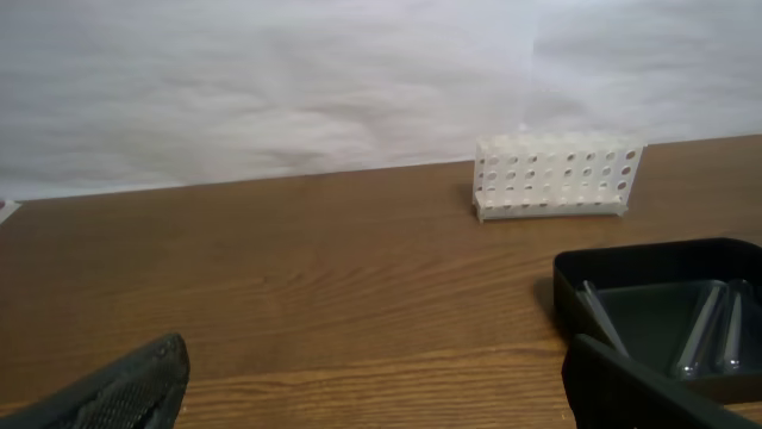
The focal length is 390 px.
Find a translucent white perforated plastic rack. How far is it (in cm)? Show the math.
Position in the image: (560, 174)
Edges: (474, 179), (635, 172)
Apparent span = √((635 − 474)² + (179 − 172)²) = 161 px
True span ≈ 19.4 cm
Distance from the camera = focal length × true span / apparent span = 390 × 19.4 / 161 = 47.0 cm
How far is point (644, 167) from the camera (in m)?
0.584
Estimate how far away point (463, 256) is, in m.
0.418
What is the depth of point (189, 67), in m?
0.544
